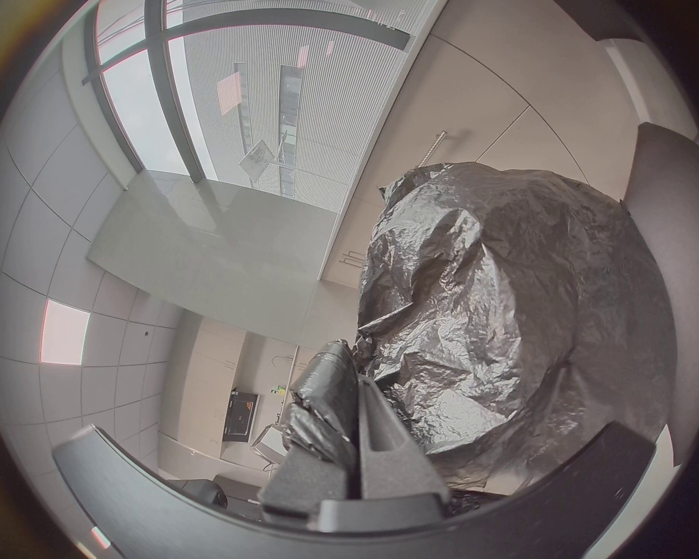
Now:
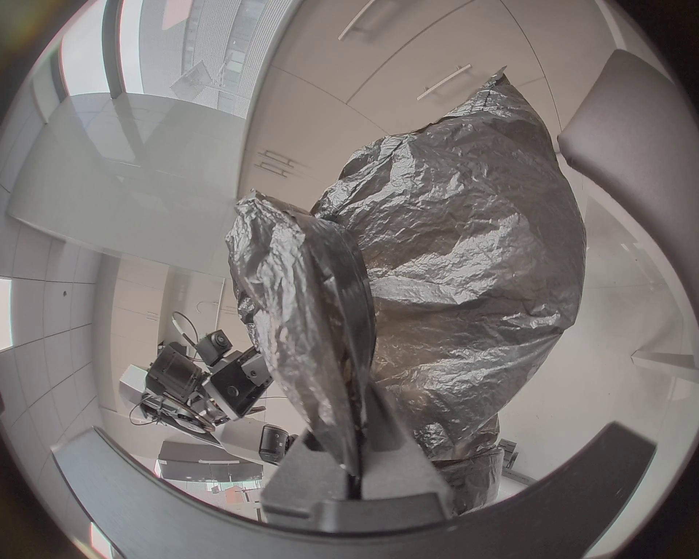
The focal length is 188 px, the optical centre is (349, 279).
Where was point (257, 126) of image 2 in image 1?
[343, 237]
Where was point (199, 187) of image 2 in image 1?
[288, 271]
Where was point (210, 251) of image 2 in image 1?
[299, 326]
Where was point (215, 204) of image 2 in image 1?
[302, 286]
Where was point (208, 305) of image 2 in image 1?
[282, 361]
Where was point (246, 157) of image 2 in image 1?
[332, 255]
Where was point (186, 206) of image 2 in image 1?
[278, 288]
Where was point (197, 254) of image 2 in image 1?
[288, 329]
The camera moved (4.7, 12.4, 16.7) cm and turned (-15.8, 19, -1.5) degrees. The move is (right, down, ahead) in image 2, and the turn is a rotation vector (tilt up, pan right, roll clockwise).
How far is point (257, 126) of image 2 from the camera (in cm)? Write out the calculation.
In image 1: (343, 237)
Lens distortion: too large to triangulate
Estimated depth ≈ 47.0 cm
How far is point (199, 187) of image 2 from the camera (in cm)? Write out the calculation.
In image 1: (288, 271)
Lens distortion: too large to triangulate
Estimated depth ≈ 77.9 cm
